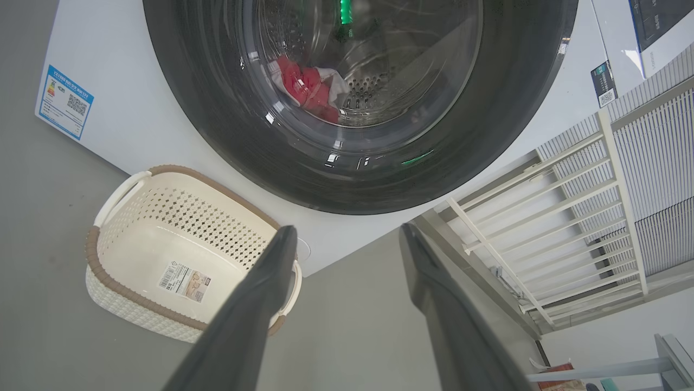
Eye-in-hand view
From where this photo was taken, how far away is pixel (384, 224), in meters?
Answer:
0.548 m
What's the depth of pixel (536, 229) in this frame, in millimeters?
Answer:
1876 mm
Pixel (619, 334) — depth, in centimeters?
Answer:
227.2 cm
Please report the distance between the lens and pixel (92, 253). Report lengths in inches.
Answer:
11.6 in
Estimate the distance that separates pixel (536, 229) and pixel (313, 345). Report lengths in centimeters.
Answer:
190.7 cm
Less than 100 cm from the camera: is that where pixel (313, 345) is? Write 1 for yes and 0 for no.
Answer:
1
